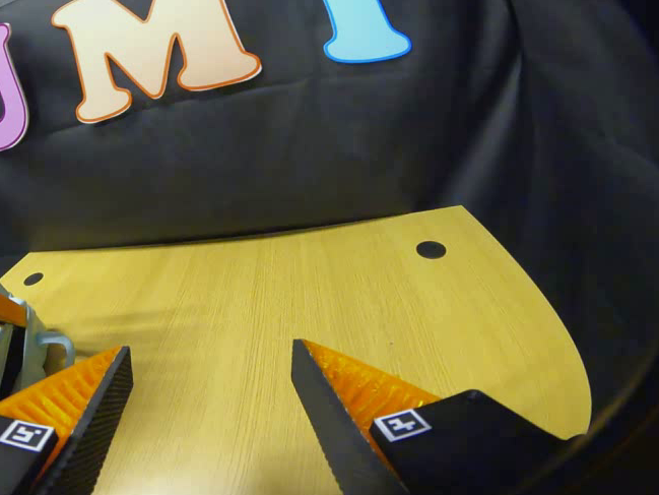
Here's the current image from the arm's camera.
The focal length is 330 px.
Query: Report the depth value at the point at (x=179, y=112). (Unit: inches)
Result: The point at (x=179, y=112) is at a depth of 20.3 inches.
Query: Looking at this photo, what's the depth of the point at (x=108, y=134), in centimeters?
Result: The camera sees the point at (x=108, y=134) at a depth of 49.9 centimeters.
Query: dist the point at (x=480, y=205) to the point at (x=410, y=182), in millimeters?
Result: The distance of the point at (x=480, y=205) from the point at (x=410, y=182) is about 230 millimeters.
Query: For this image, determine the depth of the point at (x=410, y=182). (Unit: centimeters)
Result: In this image, the depth of the point at (x=410, y=182) is roughly 70.0 centimeters.
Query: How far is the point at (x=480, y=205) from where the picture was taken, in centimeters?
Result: The point at (x=480, y=205) has a depth from the camera of 77.0 centimeters.
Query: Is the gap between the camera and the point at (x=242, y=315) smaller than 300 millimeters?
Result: No
